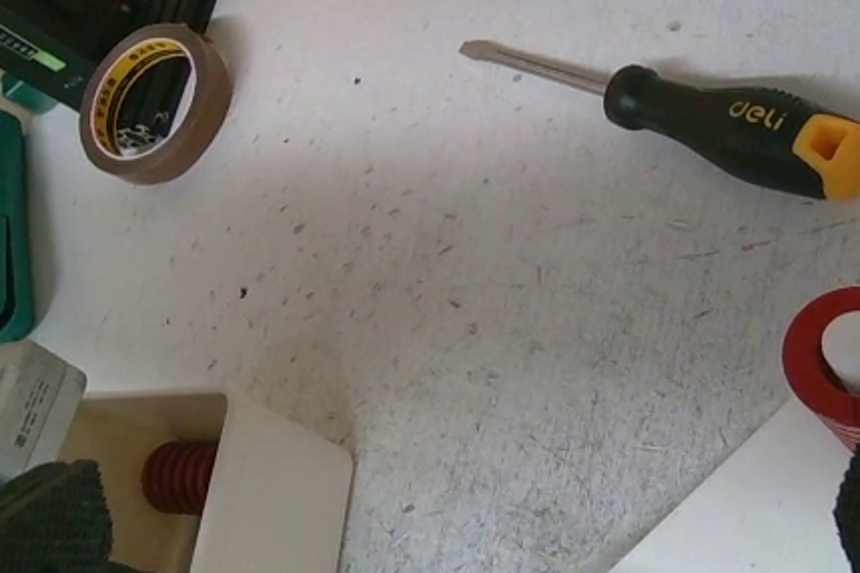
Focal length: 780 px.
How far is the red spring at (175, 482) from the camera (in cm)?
31.2
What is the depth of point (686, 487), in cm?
23.2
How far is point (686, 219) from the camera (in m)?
0.269
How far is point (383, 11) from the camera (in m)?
0.419
